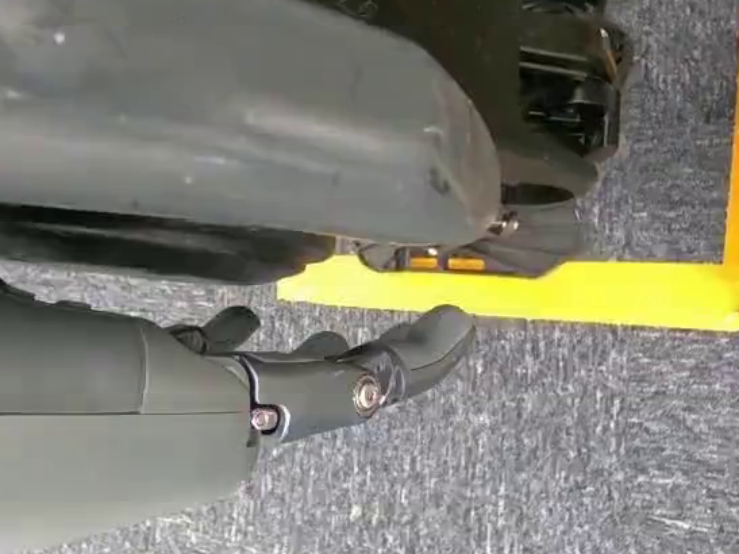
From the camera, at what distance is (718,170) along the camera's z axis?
0.620 metres

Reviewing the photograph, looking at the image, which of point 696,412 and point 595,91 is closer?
point 595,91

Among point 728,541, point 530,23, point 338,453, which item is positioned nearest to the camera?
point 530,23

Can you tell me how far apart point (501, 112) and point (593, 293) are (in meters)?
0.494

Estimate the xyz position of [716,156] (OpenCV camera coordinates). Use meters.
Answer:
(0.349, -0.123, 0.622)

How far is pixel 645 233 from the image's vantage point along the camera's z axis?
64.0cm

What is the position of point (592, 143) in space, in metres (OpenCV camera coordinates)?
(0.093, -0.056, 0.255)

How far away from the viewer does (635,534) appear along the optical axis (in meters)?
0.618

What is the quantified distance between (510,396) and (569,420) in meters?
0.065

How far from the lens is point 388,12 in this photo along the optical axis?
0.166 m

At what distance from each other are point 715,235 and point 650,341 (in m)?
0.123

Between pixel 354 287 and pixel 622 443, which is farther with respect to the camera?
pixel 354 287

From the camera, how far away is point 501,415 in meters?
0.674

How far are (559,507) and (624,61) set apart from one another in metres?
0.519

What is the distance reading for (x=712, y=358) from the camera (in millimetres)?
607

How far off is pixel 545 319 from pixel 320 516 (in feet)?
1.221

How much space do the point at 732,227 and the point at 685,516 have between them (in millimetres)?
289

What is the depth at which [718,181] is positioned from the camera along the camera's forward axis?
619 mm

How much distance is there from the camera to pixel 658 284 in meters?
0.631

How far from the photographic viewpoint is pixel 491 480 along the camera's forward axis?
0.674 meters

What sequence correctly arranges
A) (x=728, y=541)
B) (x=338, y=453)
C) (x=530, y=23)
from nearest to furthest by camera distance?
(x=530, y=23)
(x=728, y=541)
(x=338, y=453)

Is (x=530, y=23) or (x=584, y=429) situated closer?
(x=530, y=23)

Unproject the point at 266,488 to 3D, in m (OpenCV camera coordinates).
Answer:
(-0.139, 0.284, 0.778)
